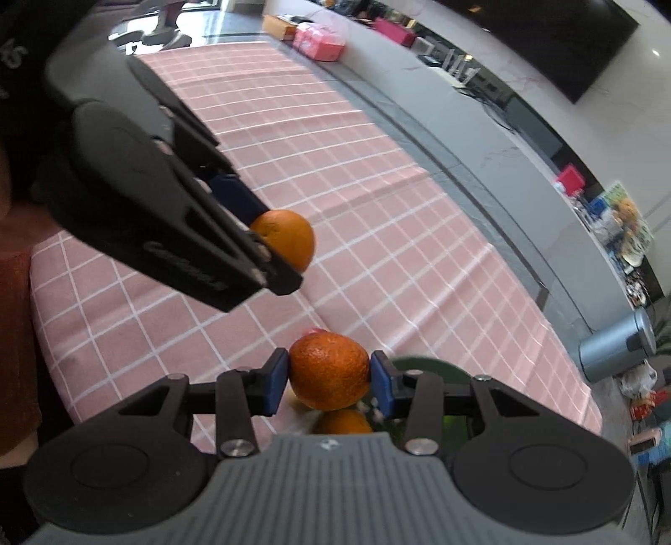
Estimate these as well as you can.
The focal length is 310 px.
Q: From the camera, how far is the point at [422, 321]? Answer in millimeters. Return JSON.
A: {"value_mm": 344}
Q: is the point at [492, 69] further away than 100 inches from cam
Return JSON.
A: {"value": false}
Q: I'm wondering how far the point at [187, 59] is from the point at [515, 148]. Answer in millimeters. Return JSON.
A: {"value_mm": 1439}
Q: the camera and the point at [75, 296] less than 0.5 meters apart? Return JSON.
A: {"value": true}
